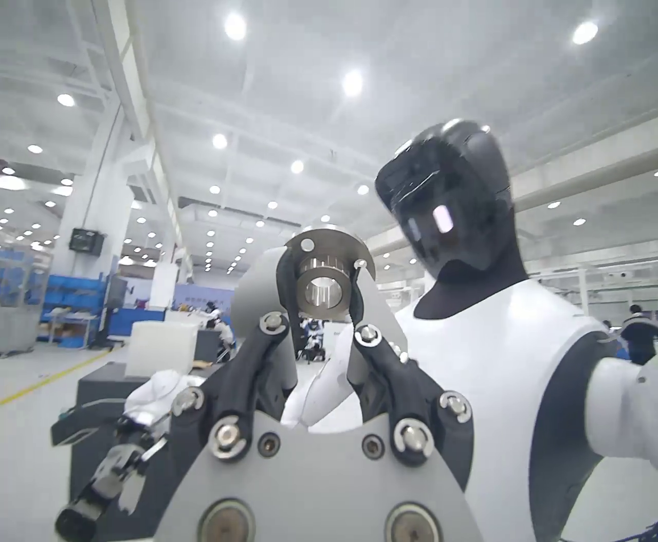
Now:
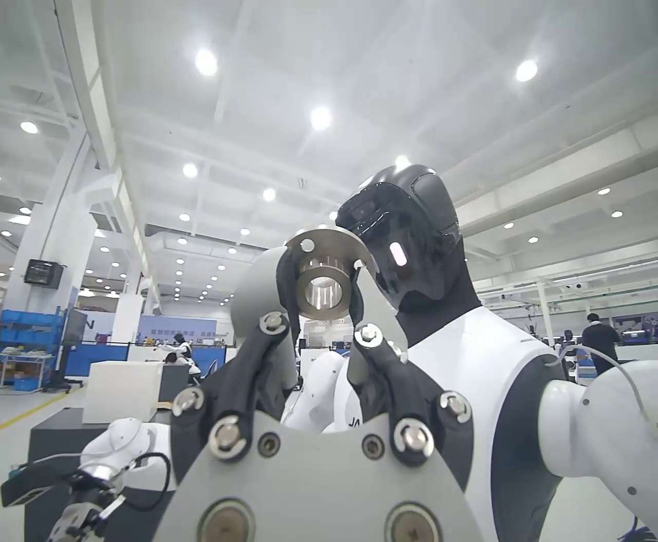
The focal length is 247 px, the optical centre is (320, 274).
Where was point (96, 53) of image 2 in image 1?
[127, 22]
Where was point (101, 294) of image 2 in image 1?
[139, 263]
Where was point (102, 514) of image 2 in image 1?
[143, 456]
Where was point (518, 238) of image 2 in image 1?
[562, 220]
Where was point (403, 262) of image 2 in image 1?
[447, 228]
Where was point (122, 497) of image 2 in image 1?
[163, 440]
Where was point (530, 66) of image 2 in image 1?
[589, 28]
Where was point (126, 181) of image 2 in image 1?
[159, 152]
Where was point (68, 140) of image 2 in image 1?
[103, 112]
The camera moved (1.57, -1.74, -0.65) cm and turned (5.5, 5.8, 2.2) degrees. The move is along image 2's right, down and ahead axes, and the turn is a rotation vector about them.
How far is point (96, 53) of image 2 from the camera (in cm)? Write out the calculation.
In image 1: (127, 22)
Lens distortion: too large to triangulate
Estimated depth ≈ 340.7 cm
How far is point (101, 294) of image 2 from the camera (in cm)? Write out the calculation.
In image 1: (139, 263)
Lens distortion: too large to triangulate
Estimated depth ≈ 657.1 cm
